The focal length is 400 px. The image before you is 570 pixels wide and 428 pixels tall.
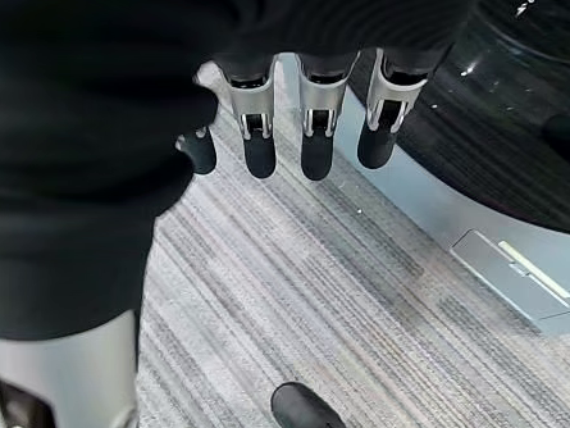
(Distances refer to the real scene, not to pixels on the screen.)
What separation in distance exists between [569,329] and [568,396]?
94 millimetres

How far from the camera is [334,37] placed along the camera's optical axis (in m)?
0.09

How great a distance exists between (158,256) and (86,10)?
0.61 meters

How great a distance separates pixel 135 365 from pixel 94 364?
11mm

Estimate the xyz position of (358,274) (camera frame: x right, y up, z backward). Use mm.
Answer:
(106, -90, -587)

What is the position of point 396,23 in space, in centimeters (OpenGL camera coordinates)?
(2.4, 4.0, -9.3)

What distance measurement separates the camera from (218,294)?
1.951 feet

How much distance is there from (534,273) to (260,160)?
404mm

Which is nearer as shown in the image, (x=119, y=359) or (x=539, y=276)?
(x=119, y=359)

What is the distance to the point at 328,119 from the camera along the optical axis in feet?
0.55

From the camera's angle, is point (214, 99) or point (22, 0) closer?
point (22, 0)

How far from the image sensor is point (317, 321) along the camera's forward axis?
56.5cm

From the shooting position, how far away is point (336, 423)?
479mm

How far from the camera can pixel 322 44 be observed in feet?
0.31

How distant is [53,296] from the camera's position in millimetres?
63

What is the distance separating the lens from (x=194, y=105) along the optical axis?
0.07 meters

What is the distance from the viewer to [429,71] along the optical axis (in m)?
0.13

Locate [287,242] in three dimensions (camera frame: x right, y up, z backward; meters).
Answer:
(0.003, -0.045, -0.618)

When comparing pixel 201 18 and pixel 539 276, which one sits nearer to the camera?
pixel 201 18

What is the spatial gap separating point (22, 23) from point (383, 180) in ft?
1.90

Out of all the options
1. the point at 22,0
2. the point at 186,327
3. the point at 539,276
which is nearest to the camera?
the point at 22,0

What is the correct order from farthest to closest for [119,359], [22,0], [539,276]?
[539,276] → [119,359] → [22,0]

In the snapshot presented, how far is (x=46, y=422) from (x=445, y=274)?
57.8cm
